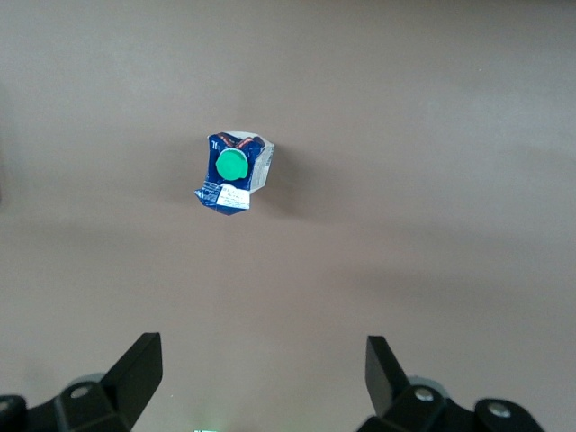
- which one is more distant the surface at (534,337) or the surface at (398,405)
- The surface at (534,337)
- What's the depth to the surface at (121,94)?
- Around 545 millimeters
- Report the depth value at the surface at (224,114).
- Around 547 millimeters
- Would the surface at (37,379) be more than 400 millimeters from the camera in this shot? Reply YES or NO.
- YES
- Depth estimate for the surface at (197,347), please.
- Around 641 millimeters
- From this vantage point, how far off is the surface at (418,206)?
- Around 569 millimeters
